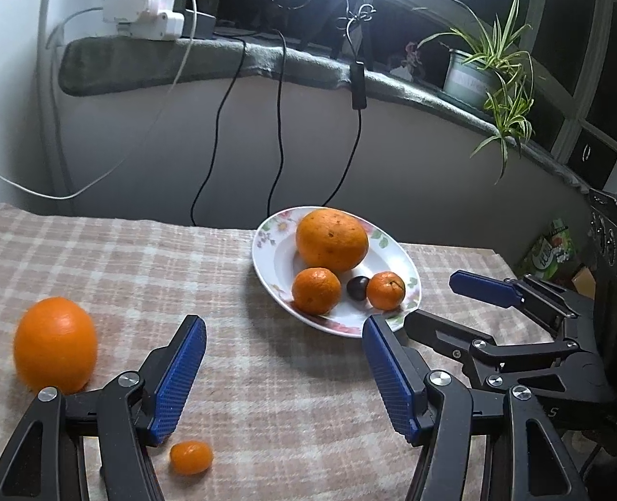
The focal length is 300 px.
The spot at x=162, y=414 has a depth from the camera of 2.6 inches.
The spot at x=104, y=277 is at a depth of 9.1 inches.
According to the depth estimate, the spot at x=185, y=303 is 9.6 inches from the camera.
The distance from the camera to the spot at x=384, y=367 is 3.5 inches.
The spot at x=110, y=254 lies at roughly 9.9 inches from the camera.
